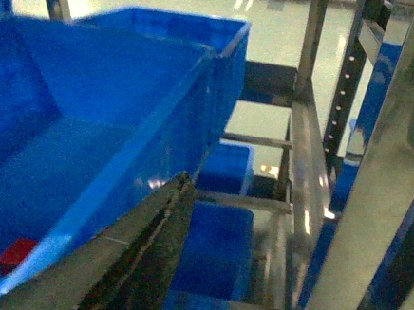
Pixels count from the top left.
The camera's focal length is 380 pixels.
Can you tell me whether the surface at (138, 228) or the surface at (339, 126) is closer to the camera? surface at (138, 228)
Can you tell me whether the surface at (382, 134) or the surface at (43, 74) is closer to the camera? surface at (382, 134)
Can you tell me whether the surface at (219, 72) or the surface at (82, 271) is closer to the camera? surface at (82, 271)
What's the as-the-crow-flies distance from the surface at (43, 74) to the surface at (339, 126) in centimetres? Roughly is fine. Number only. 62
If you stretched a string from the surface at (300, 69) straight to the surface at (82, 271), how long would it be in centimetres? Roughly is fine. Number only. 92
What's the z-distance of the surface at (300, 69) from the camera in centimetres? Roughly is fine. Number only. 92
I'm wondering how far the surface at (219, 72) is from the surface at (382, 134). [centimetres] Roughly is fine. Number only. 42
